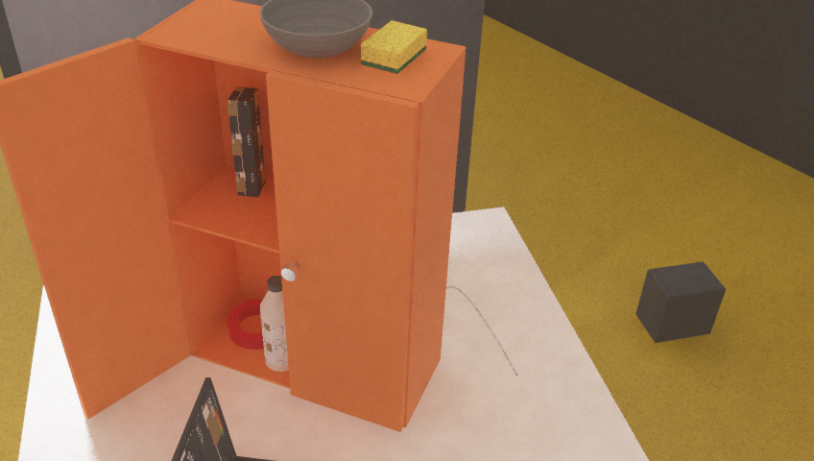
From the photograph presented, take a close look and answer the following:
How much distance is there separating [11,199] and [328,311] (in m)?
2.445

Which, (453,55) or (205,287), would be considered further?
(205,287)

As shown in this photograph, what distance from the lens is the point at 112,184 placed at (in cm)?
124.9

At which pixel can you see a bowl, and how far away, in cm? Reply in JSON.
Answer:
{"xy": [316, 23], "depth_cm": 120.2}

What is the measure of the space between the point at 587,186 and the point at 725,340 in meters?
0.942

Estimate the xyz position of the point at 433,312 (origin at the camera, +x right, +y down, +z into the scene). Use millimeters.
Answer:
(45, 139, 1414)

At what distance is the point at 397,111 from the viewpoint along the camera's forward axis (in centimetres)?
105.6

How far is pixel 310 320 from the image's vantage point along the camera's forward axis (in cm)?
134.8

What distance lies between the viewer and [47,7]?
1724mm

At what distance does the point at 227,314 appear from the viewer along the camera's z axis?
163.8 centimetres

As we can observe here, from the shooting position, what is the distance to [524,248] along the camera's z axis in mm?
1844

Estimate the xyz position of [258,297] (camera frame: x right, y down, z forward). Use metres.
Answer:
(-0.296, 0.133, 1.664)

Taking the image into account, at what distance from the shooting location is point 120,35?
1.796 metres

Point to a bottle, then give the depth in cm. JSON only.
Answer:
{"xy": [274, 326], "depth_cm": 145.4}

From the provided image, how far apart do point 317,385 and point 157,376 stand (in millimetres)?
304

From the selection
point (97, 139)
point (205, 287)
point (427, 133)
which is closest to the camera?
point (427, 133)

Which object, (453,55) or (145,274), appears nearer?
(453,55)

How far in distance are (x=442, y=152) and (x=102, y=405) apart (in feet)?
2.452

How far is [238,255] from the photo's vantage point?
161.6 cm
